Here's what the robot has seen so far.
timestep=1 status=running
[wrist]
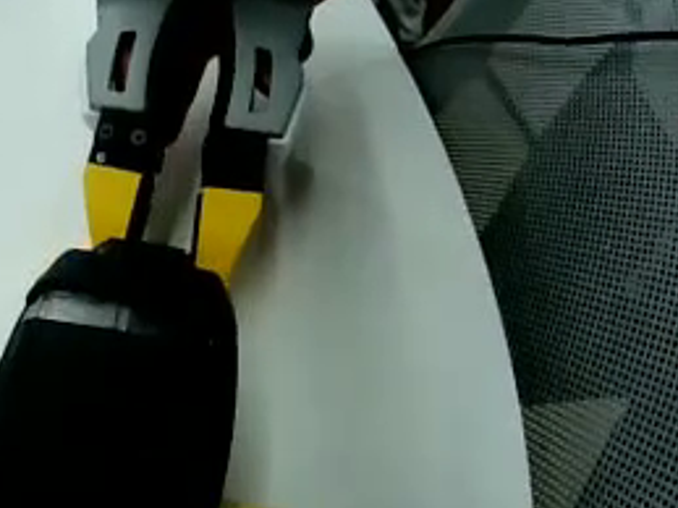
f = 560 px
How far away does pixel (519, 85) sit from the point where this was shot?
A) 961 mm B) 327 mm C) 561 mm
B
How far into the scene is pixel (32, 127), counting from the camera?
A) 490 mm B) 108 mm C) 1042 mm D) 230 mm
D
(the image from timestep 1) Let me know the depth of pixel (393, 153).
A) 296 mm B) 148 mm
A
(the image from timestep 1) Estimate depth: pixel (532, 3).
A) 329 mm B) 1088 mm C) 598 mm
A
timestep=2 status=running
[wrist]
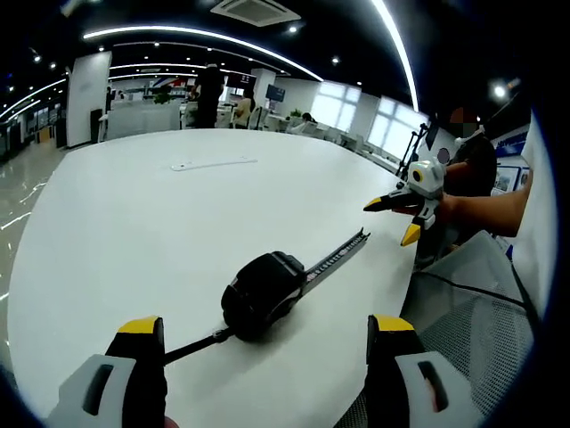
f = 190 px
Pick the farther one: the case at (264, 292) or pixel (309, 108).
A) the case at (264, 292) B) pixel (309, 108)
B
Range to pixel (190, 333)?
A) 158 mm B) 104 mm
A
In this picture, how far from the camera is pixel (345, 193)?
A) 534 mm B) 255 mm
A
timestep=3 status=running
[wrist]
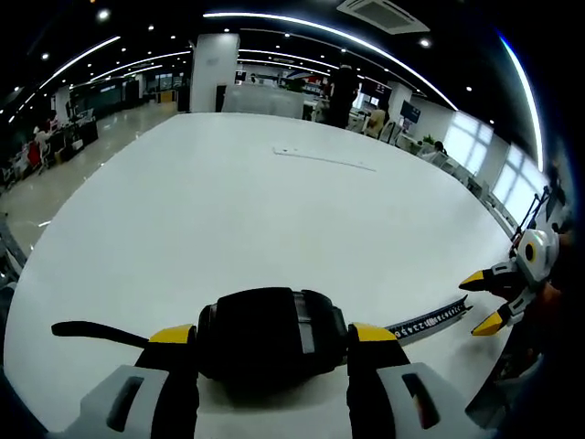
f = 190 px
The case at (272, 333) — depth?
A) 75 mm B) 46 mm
A
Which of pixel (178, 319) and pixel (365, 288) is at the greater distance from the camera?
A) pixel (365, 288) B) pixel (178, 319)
A
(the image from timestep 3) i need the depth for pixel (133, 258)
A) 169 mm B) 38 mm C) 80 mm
A
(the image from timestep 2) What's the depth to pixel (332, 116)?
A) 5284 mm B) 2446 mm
A
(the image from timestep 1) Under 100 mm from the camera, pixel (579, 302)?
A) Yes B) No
B
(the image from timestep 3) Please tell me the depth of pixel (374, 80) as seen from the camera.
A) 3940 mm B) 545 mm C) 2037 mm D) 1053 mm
A
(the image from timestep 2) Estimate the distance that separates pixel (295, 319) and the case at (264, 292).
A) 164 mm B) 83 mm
B
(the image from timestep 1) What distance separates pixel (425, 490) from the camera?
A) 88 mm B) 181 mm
B
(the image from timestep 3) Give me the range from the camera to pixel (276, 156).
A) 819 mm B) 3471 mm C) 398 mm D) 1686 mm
C
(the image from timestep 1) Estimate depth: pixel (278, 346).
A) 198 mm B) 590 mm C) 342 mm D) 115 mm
A
